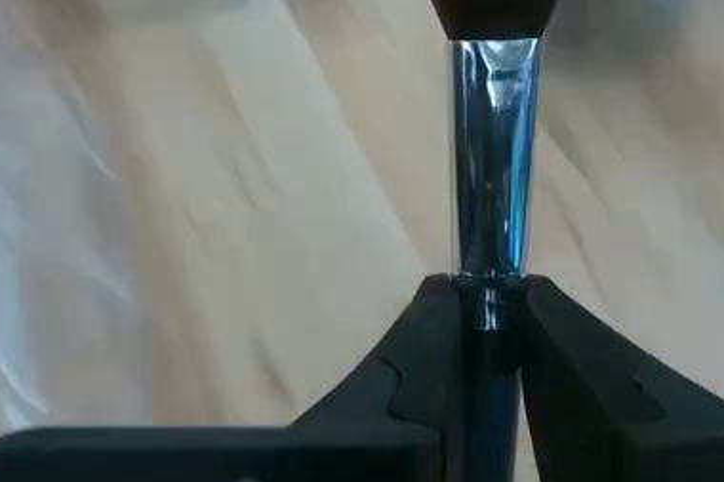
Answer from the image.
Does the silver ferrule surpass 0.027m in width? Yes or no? No
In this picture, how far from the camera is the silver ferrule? About 0.087m
